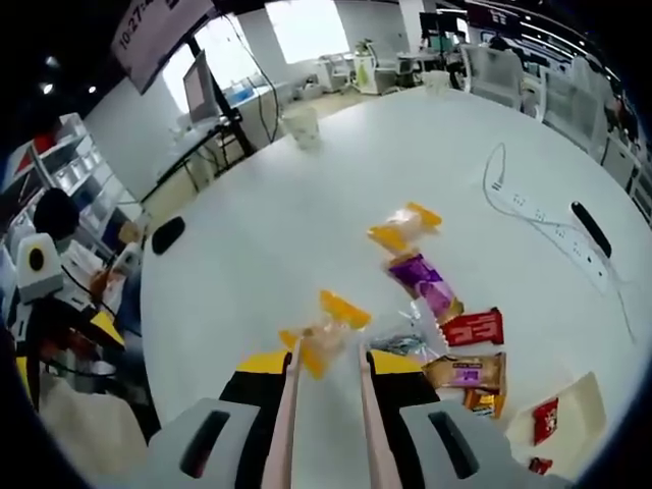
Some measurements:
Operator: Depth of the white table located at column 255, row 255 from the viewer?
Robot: 28.2 centimeters
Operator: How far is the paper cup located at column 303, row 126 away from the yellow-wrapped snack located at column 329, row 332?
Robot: 40.1 centimeters
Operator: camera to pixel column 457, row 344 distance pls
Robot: 14.9 centimeters
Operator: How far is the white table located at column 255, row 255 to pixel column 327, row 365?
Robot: 17.5 centimeters
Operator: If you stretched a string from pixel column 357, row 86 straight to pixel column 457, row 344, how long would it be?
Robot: 418.3 centimeters
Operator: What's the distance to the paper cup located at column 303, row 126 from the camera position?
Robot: 39.7 centimeters
